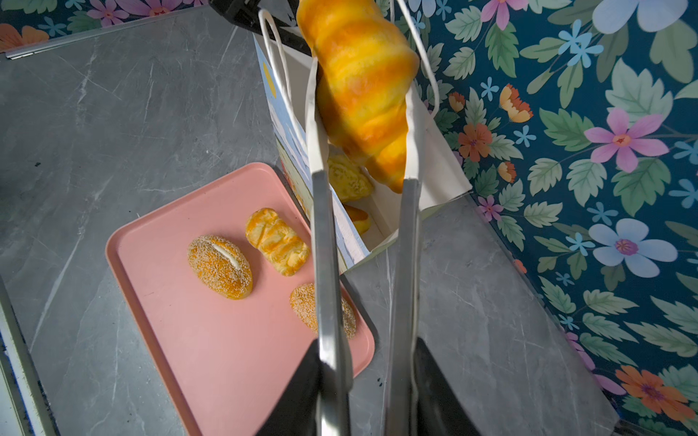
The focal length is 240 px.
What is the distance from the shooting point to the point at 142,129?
17.31 inches

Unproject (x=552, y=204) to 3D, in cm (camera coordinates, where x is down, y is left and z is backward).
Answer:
(-0.9, -31.4, -41.5)

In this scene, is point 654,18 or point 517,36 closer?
point 654,18

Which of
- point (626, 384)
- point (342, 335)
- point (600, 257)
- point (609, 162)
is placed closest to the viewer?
point (342, 335)

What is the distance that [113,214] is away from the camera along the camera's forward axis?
39.3 cm

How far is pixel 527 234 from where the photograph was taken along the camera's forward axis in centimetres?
48.2

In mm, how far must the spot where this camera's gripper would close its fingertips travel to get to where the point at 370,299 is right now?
355

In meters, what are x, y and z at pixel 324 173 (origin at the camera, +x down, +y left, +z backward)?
(-0.014, 0.016, -0.100)

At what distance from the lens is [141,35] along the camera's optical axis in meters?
0.490

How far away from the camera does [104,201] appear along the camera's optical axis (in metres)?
0.396

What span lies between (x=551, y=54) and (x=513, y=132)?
0.114m

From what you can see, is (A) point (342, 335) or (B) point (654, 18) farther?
(B) point (654, 18)

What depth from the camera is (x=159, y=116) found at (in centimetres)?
45.2

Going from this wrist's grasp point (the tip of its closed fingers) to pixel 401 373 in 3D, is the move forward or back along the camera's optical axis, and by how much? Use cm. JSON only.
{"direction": "back", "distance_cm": 2.4}

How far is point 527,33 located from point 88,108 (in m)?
0.721

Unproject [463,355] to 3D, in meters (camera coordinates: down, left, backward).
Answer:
(0.243, -0.175, -0.440)

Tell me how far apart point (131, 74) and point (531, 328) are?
0.893m

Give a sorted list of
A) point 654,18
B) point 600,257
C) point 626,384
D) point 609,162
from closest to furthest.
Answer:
point 654,18
point 609,162
point 600,257
point 626,384

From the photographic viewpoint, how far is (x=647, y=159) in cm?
29.5

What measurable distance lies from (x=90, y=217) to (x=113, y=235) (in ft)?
0.184

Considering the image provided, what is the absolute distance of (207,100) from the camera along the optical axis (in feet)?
1.573

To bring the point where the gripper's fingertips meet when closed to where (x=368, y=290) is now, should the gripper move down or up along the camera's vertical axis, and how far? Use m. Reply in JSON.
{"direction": "down", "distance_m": 0.084}

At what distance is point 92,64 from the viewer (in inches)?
17.87

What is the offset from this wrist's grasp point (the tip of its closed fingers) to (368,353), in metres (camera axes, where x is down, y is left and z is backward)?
(0.170, -0.006, -0.310)

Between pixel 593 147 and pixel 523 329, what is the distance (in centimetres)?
32.8

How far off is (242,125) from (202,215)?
179 millimetres
